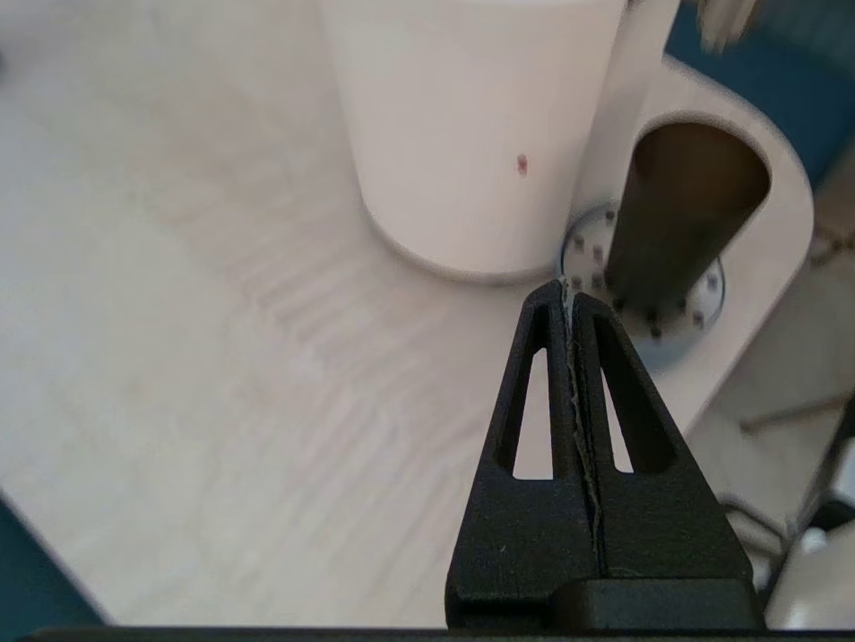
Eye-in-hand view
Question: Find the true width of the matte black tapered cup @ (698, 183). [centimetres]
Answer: 6.8 centimetres

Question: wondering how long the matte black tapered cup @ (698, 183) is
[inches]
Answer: 4.6 inches

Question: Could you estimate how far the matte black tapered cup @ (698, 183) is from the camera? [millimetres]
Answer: 362 millimetres

